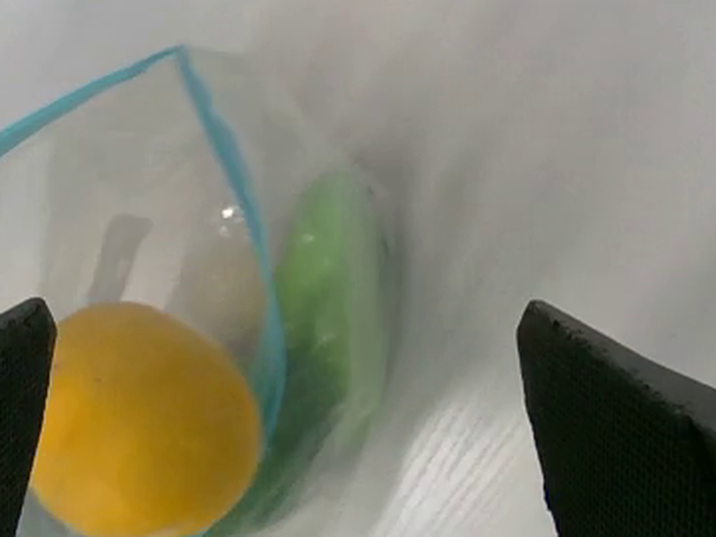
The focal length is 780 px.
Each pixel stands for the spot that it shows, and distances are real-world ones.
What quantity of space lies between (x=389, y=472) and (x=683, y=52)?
0.248 m

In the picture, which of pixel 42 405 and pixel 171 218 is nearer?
pixel 42 405

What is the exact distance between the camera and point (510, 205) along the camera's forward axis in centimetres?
39.3

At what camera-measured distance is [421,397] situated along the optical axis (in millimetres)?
397

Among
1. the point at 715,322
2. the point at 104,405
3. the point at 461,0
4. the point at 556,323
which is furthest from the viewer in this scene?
the point at 461,0

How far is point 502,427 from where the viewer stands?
385 millimetres

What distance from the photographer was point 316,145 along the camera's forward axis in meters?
0.426

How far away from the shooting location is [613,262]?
377 millimetres

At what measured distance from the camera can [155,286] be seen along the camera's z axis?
441 millimetres

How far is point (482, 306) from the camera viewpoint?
393 millimetres

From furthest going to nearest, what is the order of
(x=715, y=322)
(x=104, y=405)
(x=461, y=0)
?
(x=461, y=0)
(x=715, y=322)
(x=104, y=405)

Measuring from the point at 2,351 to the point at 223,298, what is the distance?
0.970 ft

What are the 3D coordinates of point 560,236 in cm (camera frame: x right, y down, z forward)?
(9.7, -1.5, 38.6)

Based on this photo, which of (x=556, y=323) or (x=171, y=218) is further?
(x=171, y=218)

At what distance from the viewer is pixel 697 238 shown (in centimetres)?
36.8

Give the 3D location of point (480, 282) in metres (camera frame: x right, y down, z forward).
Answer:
(0.060, 0.007, 0.394)

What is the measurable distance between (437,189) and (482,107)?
1.85 inches

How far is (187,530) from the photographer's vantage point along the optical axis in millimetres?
201

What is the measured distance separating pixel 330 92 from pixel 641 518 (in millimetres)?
354

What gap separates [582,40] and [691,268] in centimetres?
12.2

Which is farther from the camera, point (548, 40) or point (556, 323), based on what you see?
point (548, 40)

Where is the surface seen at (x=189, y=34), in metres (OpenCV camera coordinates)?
(-0.101, -0.140, 0.458)

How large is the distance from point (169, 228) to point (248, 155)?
0.207ft
